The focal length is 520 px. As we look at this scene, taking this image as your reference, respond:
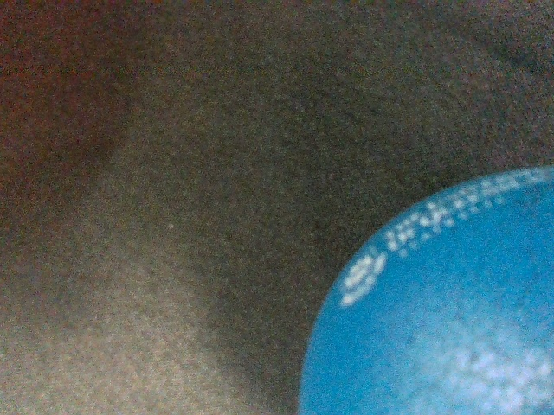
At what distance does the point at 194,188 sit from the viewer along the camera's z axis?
0.099 m

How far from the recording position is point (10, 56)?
0.329 ft

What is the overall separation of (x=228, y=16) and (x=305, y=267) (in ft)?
0.161

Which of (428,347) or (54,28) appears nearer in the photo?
(428,347)

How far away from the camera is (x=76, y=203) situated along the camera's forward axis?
0.099 meters

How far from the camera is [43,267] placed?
0.326 feet

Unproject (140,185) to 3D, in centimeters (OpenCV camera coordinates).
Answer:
(-2.6, -0.4, 9.9)

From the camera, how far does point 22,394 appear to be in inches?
3.91

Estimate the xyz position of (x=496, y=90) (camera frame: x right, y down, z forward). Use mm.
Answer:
(40, -22, 97)

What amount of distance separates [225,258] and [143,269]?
0.051ft

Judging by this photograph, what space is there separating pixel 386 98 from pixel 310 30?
1.9cm

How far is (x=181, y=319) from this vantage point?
0.323 ft

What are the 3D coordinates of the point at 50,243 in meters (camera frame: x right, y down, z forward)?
(-0.043, 0.007, 0.100)

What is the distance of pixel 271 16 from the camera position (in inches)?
3.87

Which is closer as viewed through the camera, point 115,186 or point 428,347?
point 428,347

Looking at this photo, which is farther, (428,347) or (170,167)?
(170,167)

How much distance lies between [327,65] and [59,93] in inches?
1.99

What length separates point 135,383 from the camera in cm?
9.9

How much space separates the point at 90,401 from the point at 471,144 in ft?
0.279

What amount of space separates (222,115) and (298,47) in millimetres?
19

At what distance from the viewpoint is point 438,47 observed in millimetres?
97
